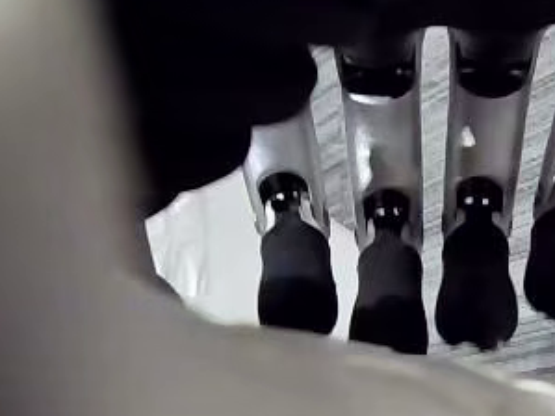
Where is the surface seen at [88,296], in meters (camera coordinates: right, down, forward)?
(-0.020, 0.010, 0.065)

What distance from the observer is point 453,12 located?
0.237 ft

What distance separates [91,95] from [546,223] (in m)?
0.090

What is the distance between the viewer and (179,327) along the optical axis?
72 millimetres

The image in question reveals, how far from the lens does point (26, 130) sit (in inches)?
2.72

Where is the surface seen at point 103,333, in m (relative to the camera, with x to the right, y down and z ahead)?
(-0.018, 0.014, 0.064)

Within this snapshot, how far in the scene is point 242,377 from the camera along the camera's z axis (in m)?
0.072

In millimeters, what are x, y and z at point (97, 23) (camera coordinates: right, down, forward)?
(-19, -20, 71)

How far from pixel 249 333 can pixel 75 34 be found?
0.136 feet

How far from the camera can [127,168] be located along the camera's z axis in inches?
3.22

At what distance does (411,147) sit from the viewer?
0.126 m

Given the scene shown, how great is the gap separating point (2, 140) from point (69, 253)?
0.044 ft

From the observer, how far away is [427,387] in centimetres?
8.2

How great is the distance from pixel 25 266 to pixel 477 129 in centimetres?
9.3

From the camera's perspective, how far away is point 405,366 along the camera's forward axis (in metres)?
0.084

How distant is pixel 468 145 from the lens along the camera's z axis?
0.406 ft

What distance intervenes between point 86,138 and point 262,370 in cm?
3.5

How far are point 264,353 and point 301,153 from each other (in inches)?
2.75
